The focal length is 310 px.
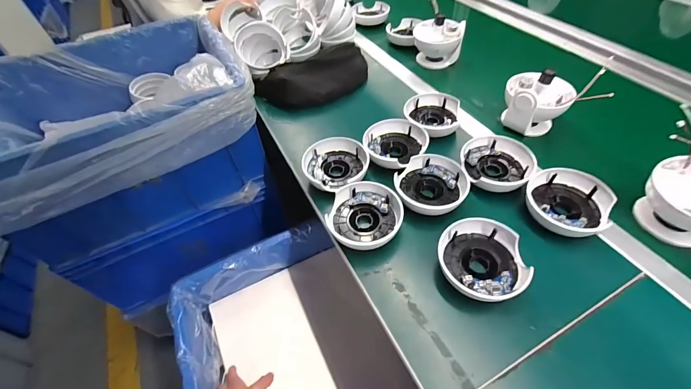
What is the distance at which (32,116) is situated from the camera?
824 mm

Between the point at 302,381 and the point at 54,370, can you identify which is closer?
the point at 302,381

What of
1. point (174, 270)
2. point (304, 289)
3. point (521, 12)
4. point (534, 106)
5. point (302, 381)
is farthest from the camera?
point (521, 12)

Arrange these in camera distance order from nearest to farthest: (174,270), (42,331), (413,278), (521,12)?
(413,278), (174,270), (521,12), (42,331)

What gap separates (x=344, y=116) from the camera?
750mm

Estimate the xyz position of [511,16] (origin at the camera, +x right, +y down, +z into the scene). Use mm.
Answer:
(526, -566, 997)

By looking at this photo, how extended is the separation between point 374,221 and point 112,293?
0.743 metres

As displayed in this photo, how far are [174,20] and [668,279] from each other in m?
1.110

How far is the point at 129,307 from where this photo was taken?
85.7 cm

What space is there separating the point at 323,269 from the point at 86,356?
1039 millimetres

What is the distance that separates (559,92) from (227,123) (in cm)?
63.5

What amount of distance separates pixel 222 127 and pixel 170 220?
299 mm

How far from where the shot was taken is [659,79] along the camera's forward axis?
709 mm

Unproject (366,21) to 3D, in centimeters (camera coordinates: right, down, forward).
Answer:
(6.4, -53.8, 97.5)

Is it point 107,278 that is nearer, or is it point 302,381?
point 302,381

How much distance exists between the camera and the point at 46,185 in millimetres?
534

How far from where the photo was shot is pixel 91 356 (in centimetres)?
113.9

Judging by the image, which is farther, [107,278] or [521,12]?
[521,12]

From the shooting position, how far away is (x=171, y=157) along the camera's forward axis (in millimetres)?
632

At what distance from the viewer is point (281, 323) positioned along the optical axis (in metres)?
0.713

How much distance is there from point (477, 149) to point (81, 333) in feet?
4.869

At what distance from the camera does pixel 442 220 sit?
19.87 inches

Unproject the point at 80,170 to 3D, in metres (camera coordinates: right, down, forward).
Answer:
(-0.468, -0.042, 0.554)
